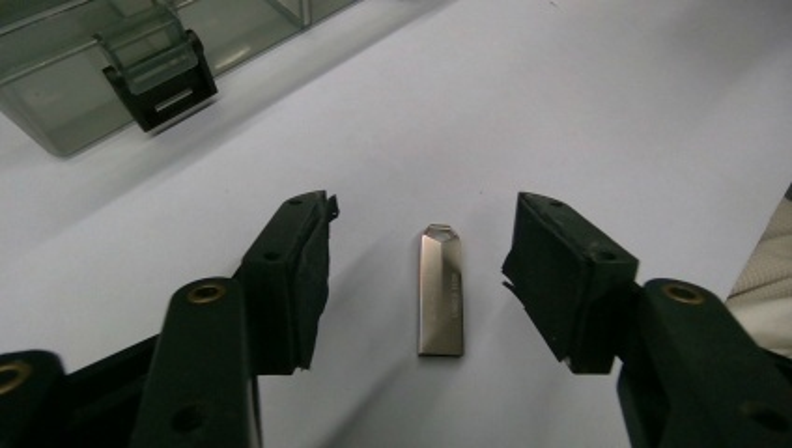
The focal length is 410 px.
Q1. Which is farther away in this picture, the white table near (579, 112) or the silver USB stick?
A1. Farther: the white table

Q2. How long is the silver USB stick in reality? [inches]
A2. It's about 1.5 inches long.

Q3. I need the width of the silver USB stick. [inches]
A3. 0.5 inches, roughly.

